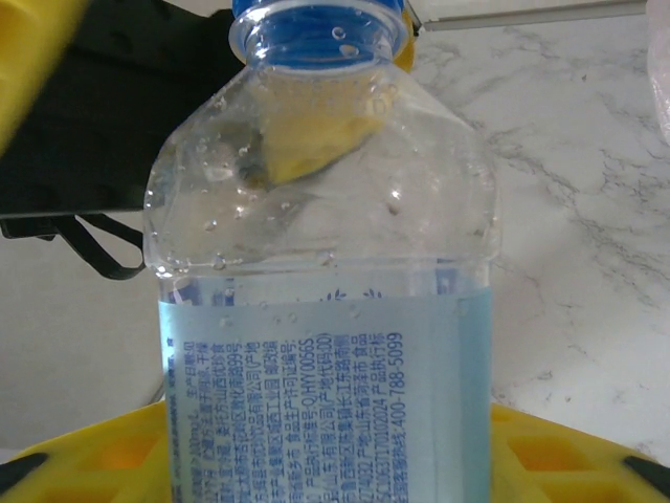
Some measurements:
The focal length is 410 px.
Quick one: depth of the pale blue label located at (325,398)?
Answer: 0.056 m from the camera.
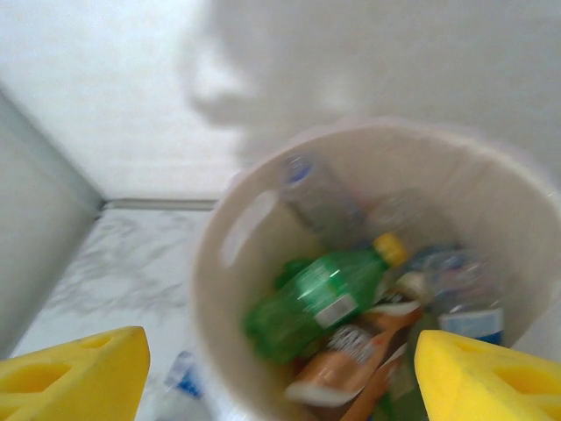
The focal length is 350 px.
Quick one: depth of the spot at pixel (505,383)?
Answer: 0.063 m from the camera.
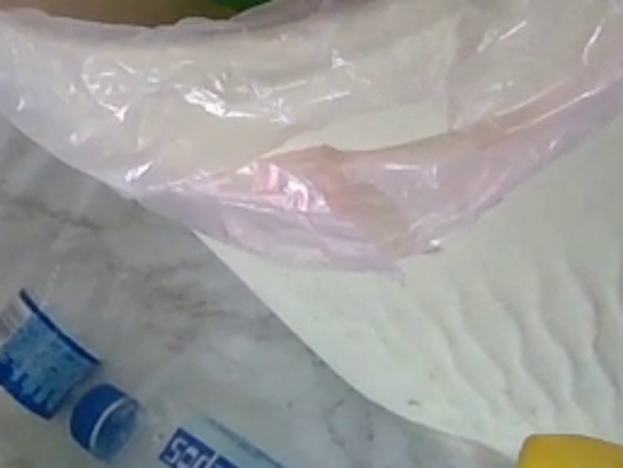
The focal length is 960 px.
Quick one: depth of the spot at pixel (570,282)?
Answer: 0.273 m from the camera.
